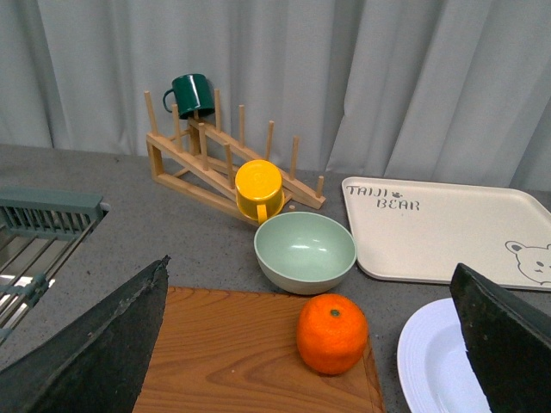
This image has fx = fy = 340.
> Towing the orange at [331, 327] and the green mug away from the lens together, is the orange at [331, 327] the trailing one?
Yes.
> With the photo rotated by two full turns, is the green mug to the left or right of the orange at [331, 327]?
Left.
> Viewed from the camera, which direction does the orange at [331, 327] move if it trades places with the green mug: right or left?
Left.
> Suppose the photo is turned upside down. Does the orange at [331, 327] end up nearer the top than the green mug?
Yes.
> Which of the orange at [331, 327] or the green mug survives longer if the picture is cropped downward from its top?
The orange.
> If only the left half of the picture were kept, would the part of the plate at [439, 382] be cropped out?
Yes.
